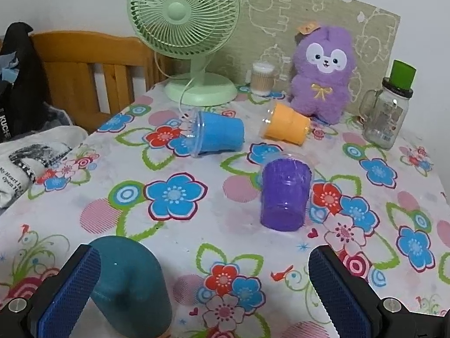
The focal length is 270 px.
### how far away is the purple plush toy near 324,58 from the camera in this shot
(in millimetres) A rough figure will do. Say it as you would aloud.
four hundred ninety-seven millimetres

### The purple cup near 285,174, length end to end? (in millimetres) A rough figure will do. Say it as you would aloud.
ninety-six millimetres

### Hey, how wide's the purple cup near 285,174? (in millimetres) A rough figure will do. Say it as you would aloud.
fifty-nine millimetres

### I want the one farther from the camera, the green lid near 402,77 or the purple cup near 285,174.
the green lid

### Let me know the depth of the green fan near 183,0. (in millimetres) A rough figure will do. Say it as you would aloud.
four hundred four millimetres

